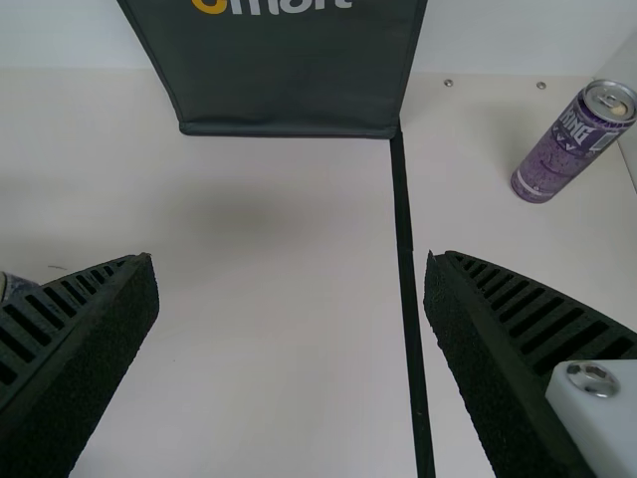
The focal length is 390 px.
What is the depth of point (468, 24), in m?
0.53
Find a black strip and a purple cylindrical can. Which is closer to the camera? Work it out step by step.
Black strip: at (399, 169), depth ~ 52.0 cm
Purple cylindrical can: at (600, 114), depth ~ 36.7 cm
Comparison: 36.7 < 52.0
Answer: purple cylindrical can
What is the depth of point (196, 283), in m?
0.45
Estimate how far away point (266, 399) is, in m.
0.40
